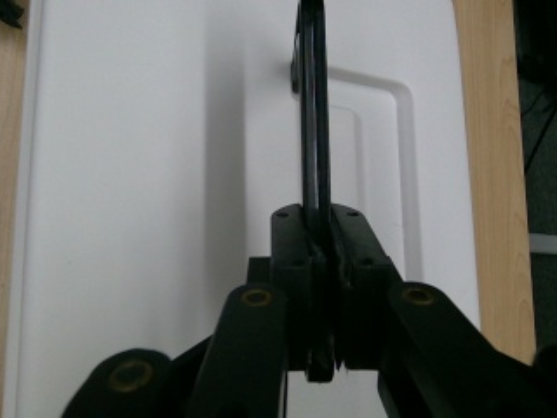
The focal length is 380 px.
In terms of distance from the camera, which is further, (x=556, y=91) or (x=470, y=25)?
(x=556, y=91)

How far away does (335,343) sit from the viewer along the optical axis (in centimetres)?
8.8

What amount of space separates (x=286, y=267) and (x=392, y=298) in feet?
0.072

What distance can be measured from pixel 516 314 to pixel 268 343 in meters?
0.404

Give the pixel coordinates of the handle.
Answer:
(314, 105)

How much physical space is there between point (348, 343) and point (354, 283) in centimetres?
1.4

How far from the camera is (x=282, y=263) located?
0.080m

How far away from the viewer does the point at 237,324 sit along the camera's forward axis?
2.57 inches

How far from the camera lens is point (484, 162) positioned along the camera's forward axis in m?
0.374

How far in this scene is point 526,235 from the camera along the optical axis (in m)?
0.387

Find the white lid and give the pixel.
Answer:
[133,175]

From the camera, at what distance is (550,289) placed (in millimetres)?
1239

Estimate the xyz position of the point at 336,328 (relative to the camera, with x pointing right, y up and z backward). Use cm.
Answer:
(1.3, -2.7, -8.5)

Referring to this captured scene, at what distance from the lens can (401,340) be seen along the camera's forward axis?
66 mm

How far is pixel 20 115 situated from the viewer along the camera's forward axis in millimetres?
236

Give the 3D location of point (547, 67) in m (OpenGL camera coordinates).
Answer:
(0.899, 0.474, -1.245)

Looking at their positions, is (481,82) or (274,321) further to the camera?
(481,82)

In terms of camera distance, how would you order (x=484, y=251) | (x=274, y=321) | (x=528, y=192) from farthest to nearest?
1. (x=528, y=192)
2. (x=484, y=251)
3. (x=274, y=321)
